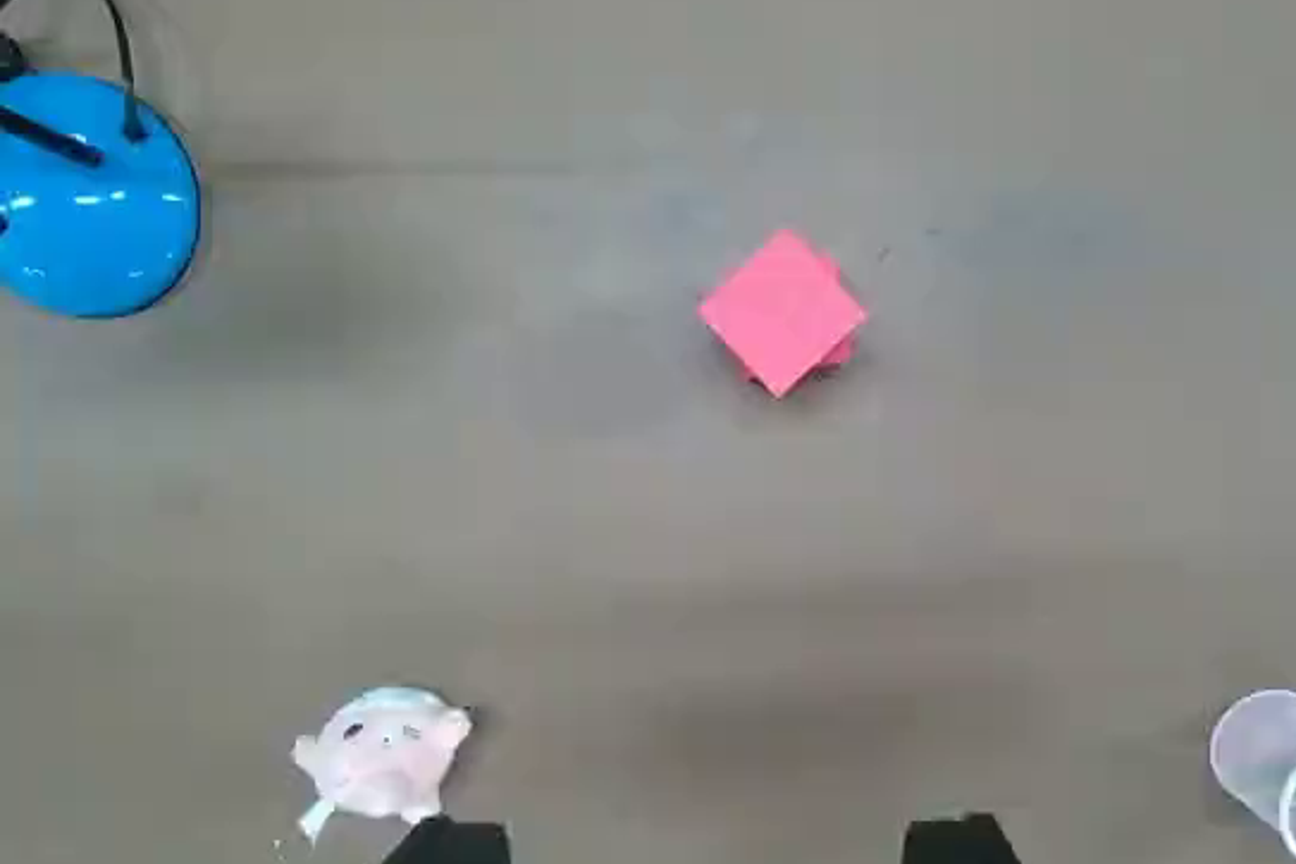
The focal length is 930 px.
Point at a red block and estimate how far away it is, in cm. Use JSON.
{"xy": [781, 309], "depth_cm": 45.6}
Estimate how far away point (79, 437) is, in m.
0.581
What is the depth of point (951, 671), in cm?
61.3
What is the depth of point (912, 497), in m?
0.595
